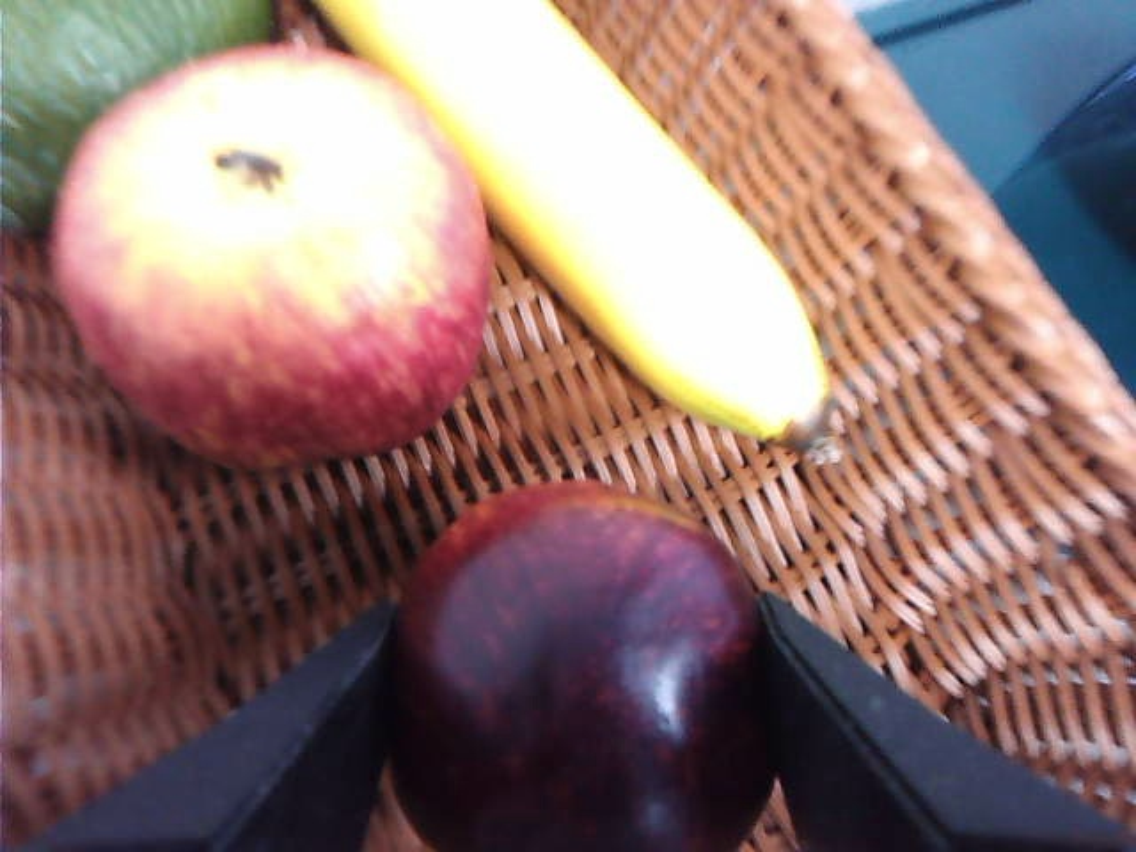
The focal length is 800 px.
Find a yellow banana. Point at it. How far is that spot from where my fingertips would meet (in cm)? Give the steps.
Where the fingertips would meet: pixel (587, 620), depth ≈ 12.3 cm
Yellow banana: pixel (604, 213), depth ≈ 16.0 cm
Forward = object depth − fingertip depth = 16.0 − 12.3 = 3.7 cm
Right of the fingertips ≈ 0.4 cm
Down from the fingertips ≈ -7.2 cm
Straight-line distance = √(forward² + right² + down²) = √(3.7² + 0.4² + (-7.2)²) = 8.1 cm
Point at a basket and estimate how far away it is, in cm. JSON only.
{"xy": [923, 355], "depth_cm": 15.7}
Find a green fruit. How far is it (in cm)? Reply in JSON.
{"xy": [89, 61], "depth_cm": 15.0}
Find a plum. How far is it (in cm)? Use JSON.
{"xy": [584, 666], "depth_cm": 10.6}
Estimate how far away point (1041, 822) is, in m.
0.068
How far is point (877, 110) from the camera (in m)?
0.158
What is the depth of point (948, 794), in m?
0.072
